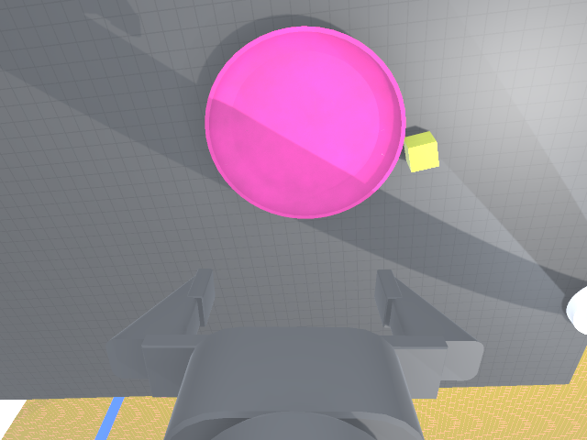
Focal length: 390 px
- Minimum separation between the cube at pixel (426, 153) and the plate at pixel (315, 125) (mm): 4
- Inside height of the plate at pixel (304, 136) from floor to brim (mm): 17
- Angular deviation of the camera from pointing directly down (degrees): 34
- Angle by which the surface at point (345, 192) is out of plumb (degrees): 58
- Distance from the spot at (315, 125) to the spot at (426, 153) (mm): 112
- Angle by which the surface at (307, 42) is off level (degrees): 29
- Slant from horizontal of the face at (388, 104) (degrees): 33
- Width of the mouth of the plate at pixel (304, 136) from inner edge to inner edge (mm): 187
